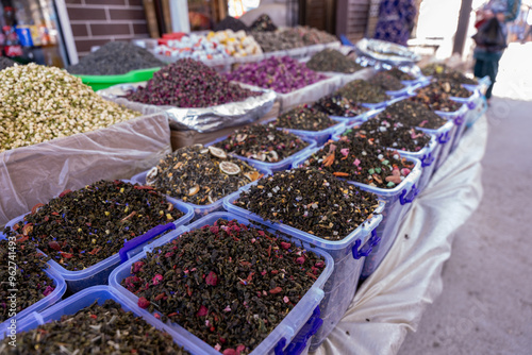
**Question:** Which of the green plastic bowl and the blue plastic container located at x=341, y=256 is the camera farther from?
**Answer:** The farther one is the green plastic bowl.

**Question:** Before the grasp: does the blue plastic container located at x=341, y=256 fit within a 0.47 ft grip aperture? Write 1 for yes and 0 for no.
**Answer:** 0

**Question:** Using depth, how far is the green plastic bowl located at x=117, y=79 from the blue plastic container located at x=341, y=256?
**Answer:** Straight line: 4.3 ft.

